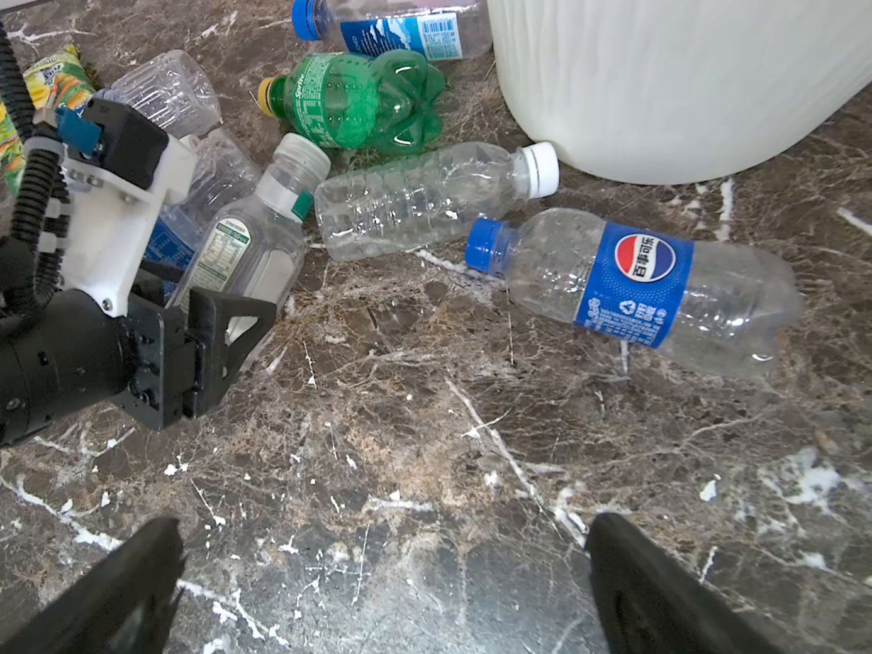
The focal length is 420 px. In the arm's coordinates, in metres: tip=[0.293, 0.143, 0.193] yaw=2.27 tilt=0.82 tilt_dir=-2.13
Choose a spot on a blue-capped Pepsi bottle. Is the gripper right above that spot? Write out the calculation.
Blue-capped Pepsi bottle: pixel (701, 302)
Going straight down, the gripper lands at: (471, 473)
Gap right in the picture ≈ 0.117 m
Gap up in the picture ≈ 0.075 m
Picture right, in the arm's axes = (cos(yaw), sin(yaw)) = (cos(2.27), sin(2.27)) = (-0.644, 0.765)
Picture up, in the arm's axes = (-sin(yaw), cos(yaw)) = (-0.765, -0.644)
Move = gap right × picture right + gap up × picture up = 0.117 × (-0.644, 0.765) + 0.075 × (-0.765, -0.644) = (-0.133, 0.041) m
Target = tip + move = (0.293, 0.143) + (-0.133, 0.041) = (0.160, 0.184) m
Distance to move = √((-0.133)² + 0.041²) = 0.139 m
Lined up (within 0.02 m)? 0.139 ≥ 0.02, so no
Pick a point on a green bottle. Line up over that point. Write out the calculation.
Green bottle: pixel (353, 100)
Going straight down, the gripper lands at: (471, 473)
Gap right in the picture ≈ -0.058 m
Gap up in the picture ≈ 0.222 m
Picture right, in the arm's axes = (cos(yaw), sin(yaw)) = (cos(2.27), sin(2.27)) = (-0.644, 0.765)
Picture up, in the arm's axes = (-sin(yaw), cos(yaw)) = (-0.765, -0.644)
Move = gap right × picture right + gap up × picture up = -0.058 × (-0.644, 0.765) + 0.222 × (-0.765, -0.644) = (-0.132, -0.187) m
Target = tip + move = (0.293, 0.143) + (-0.132, -0.187) = (0.161, -0.044) m
Distance to move = √((-0.132)² + (-0.187)²) = 0.229 m
Lined up before moving (within 0.02 m)? 0.229 ≥ 0.02, so no
